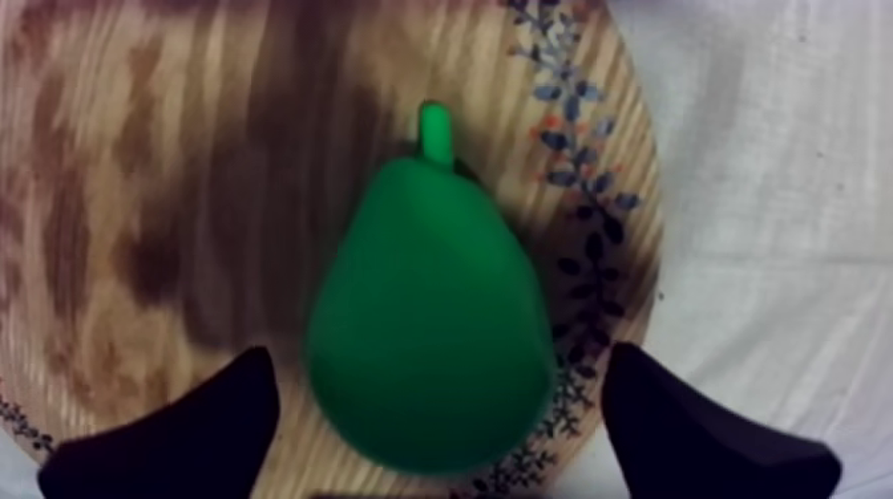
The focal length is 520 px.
Input: Quick one: is the green pear at (427,332) under 2.5 centimetres wide? Answer yes or no.
Output: no
Input: Give an estimate of the distance between the round wooden board at (160,199) and the green pear at (427,332). [centimeters]
Output: 10.0
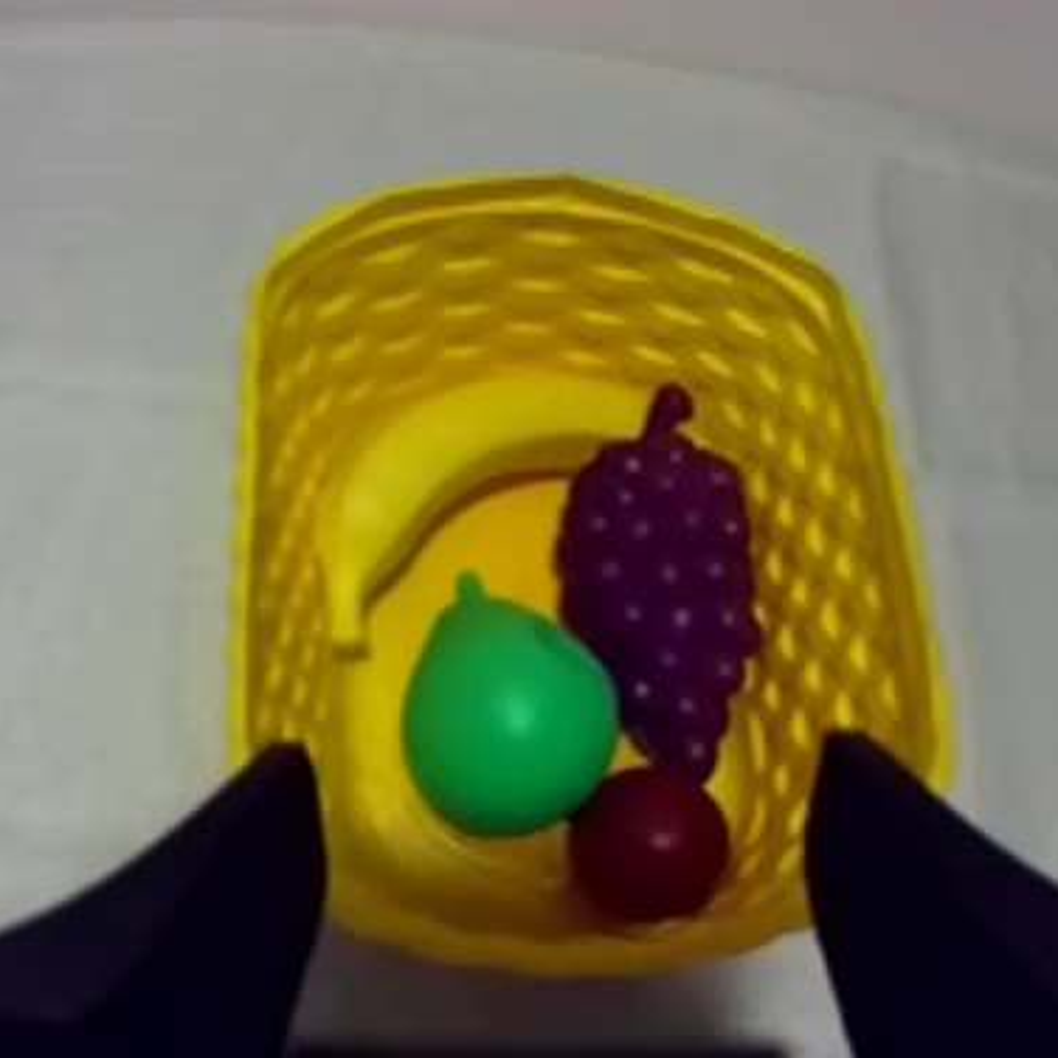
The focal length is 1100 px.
Input: Quick one: is the pear at (507,716) under 4 centimetres wide? Answer yes or no.
Output: no
Input: Give an estimate of the distance between the small red fruit at (648,839) and the pear at (507,716). [centimeters]
Output: 5.6
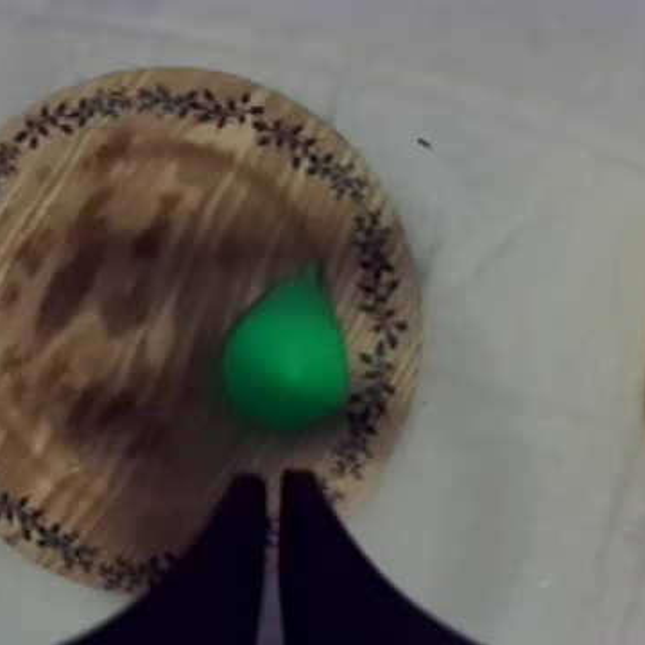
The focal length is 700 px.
Input: Give an estimate of the distance between the board at (63,269) and the pear at (287,359). [centimeters]
Output: 15.2
